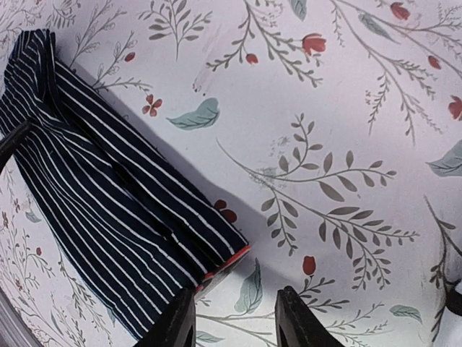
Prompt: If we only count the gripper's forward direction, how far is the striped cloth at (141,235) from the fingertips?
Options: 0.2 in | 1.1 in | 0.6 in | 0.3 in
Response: 1.1 in

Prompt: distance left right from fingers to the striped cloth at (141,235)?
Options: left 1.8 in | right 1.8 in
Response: left 1.8 in

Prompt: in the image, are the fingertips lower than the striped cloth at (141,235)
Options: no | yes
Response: yes

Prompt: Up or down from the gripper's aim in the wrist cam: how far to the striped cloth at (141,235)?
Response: up 0.4 in

